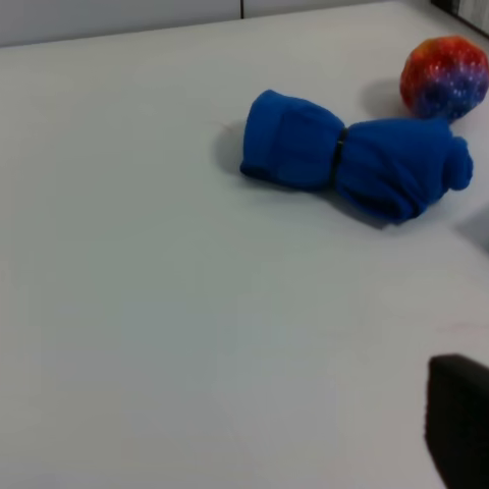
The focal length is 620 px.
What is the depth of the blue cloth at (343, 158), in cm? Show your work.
Actual span: about 15.8 cm
Edge pixels: (243, 142), (469, 179)
Span in the image = sqrt((469 - 243)^2 + (179 - 142)^2) = 229 px
Depth = focal length * actual span / span in the image = 620 * 15.8 / 229 = 42.8 cm
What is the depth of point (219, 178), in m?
0.50
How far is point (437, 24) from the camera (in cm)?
62.2
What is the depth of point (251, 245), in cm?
44.8
